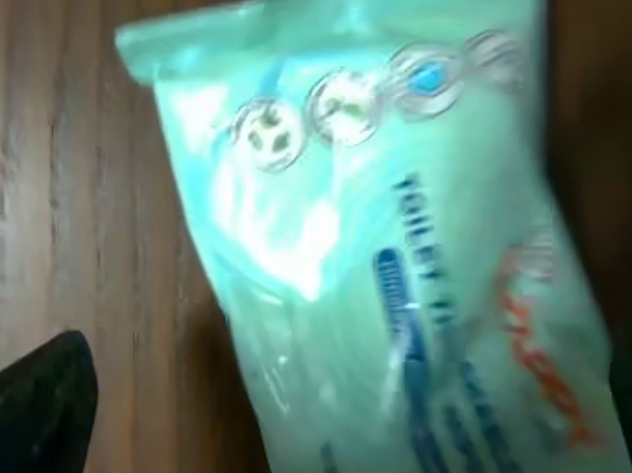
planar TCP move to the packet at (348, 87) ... 0.1 cm right, 3.7 cm up
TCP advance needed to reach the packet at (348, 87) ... 3.6 cm
